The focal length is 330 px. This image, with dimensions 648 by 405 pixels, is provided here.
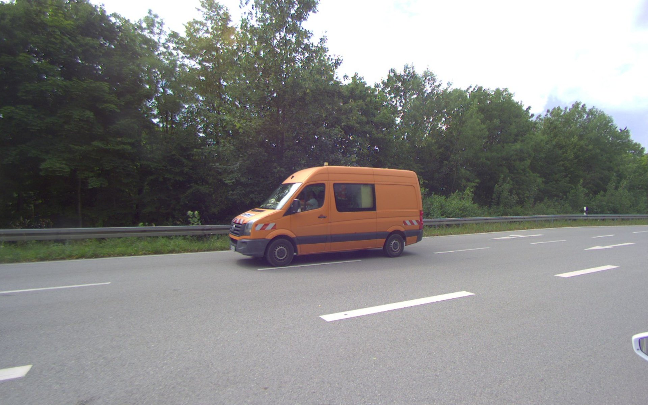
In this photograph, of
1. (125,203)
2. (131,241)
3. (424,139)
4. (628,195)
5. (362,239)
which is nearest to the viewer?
(362,239)

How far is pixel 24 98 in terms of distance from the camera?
14.6m

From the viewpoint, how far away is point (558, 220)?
77.4 ft

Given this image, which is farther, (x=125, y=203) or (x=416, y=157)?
(x=416, y=157)

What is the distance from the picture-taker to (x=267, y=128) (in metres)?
13.2

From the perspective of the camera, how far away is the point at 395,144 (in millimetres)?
24873

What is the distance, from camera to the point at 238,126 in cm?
1207

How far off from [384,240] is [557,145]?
36.5 meters

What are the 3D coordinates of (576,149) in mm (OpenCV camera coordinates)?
(25996, -5512, 34563)

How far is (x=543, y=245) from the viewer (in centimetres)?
1250

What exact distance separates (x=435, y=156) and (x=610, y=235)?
1580 cm

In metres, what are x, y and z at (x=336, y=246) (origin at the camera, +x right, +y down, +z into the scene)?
(0.28, 1.11, 9.10)

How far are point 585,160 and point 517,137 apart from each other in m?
18.3

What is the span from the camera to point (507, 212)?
80.1ft

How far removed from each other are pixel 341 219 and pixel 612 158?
165ft

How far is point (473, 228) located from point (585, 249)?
23.5ft

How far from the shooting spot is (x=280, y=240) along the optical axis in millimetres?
8792

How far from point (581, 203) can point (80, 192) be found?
34638 millimetres

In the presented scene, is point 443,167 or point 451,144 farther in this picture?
point 451,144

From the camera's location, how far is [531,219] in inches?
883

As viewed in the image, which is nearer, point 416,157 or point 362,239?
point 362,239

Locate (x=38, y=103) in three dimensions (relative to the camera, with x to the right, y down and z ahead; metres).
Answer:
(-12.15, -4.13, 14.01)

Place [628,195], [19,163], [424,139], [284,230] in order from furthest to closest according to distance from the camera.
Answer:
[628,195]
[424,139]
[19,163]
[284,230]
